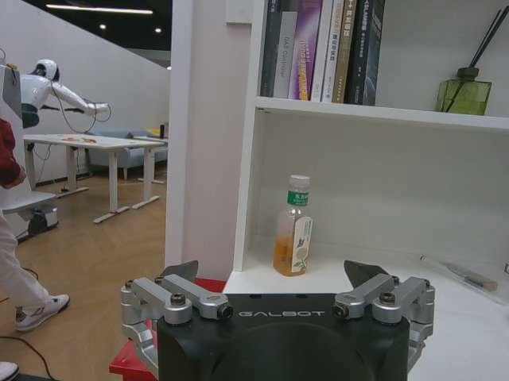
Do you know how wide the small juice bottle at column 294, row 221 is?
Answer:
about 0.070 metres
